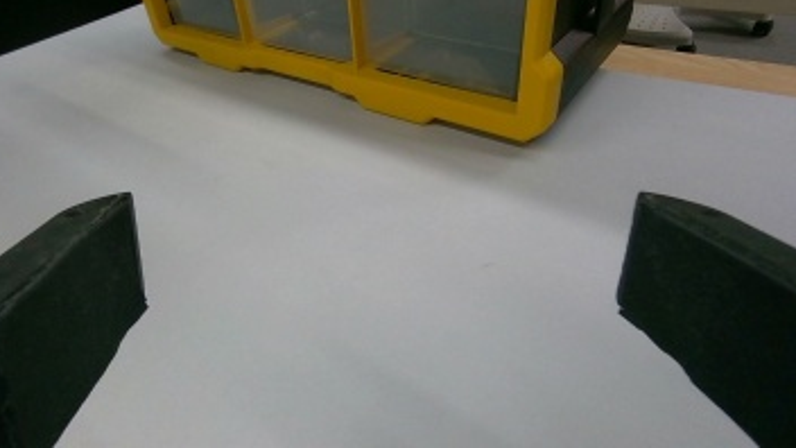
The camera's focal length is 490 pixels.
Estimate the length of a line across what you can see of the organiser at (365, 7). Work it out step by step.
Actual span ≈ 41.2 cm
Edge pixels: (152, 24), (629, 24)
Span in the image = 629 - 152 = 477 px
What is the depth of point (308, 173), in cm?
29.3
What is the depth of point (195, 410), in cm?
17.7
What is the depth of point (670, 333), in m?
0.077
